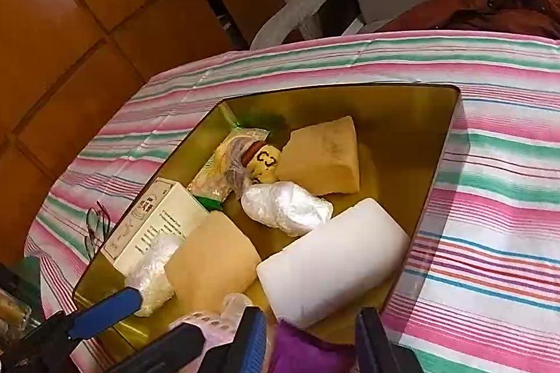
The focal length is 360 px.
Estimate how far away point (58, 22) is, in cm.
66.1
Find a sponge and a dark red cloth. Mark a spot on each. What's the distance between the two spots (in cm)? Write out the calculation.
Sponge: at (319, 154), depth ≈ 27.8 cm
Dark red cloth: at (478, 10), depth ≈ 48.9 cm
Difference across the image ≈ 42.0 cm
Depth difference = 48.9 − 27.8 = 21.1 cm
Distance = √(difference across the image² + depth difference²) = √(42.0² + 21.1²) = 47.0 cm
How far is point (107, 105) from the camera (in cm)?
84.3
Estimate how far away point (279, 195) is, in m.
0.258
